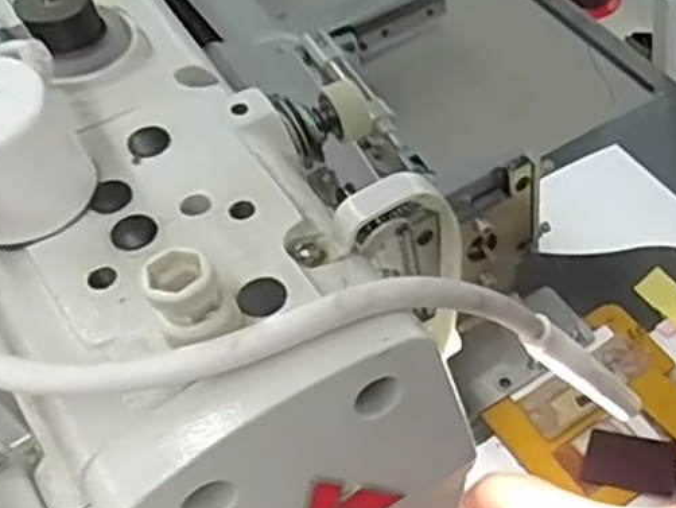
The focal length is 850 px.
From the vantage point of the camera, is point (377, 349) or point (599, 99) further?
point (599, 99)

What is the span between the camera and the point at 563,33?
0.725 metres

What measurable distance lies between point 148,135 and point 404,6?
0.431 metres

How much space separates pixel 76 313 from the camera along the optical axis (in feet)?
0.791

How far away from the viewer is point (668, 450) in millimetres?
442

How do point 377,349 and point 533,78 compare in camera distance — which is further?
point 533,78

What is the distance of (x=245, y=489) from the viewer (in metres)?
0.223

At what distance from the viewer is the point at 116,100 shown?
0.974ft

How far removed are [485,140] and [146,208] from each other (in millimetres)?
435

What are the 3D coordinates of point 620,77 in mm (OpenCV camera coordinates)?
(228, -143, 678)

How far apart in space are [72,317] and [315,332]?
6.8 cm

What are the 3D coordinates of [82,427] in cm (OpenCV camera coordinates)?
(-6.4, 4.5, 23.1)

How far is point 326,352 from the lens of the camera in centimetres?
21.7

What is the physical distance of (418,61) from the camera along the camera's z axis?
26.45 inches

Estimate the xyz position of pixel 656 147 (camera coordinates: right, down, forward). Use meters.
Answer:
(0.231, -0.079, 0.601)

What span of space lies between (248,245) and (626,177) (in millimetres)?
422

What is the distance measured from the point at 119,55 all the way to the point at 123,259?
0.090m

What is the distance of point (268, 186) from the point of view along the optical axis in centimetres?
26.0

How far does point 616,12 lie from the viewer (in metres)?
0.949
